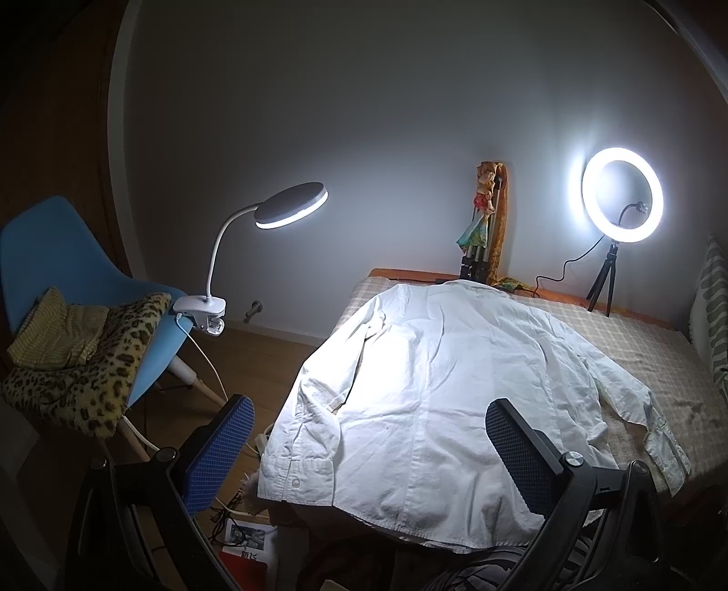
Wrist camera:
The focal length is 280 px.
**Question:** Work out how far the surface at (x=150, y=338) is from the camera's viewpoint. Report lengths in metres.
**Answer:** 0.364 metres.

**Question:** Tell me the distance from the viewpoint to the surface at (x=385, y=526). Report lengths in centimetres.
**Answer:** 23.8 centimetres.

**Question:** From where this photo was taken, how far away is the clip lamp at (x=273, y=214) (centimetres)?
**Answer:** 30.0 centimetres.

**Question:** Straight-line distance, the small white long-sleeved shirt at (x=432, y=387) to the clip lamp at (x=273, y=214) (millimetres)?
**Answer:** 322 millimetres.

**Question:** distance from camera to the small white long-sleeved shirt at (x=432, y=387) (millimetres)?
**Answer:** 399 millimetres.

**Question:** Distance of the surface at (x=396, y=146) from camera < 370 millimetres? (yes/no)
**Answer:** No.

